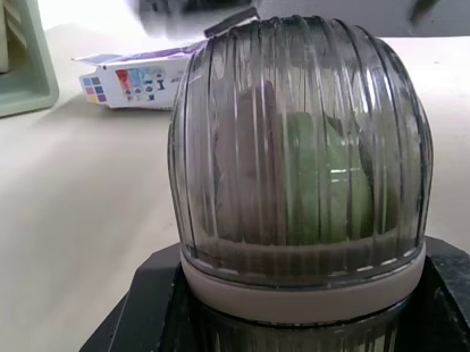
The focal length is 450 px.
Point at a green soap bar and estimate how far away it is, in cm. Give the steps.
Location: (319, 185)
Opposite edges: (326, 119), (329, 242)
Size in the image = √((329 - 326)² + (242 - 119)²) = 123 px
True size ≈ 1.7 cm
Depth = focal length × true size / size in the image = 450 × 1.7 / 123 = 6.2 cm
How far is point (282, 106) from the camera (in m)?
0.06
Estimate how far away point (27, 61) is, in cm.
43.2
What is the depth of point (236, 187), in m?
0.06
